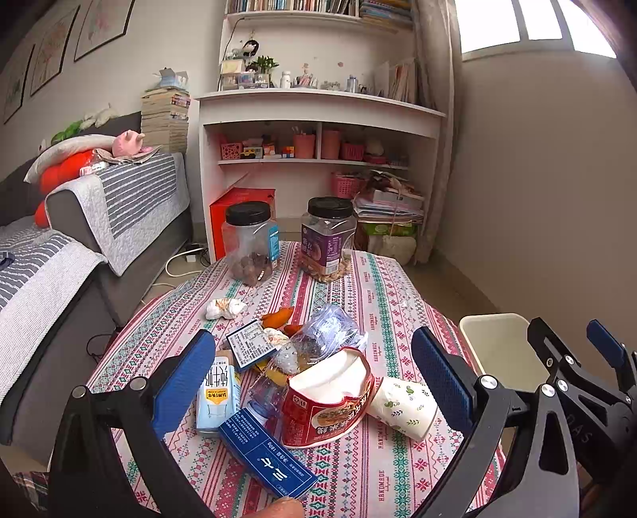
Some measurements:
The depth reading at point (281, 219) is 140cm.
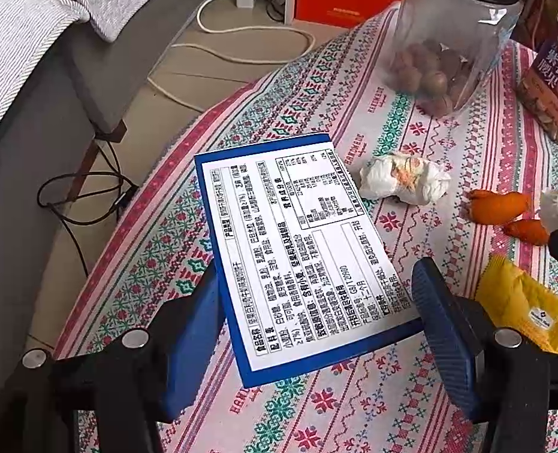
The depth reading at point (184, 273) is 26cm.
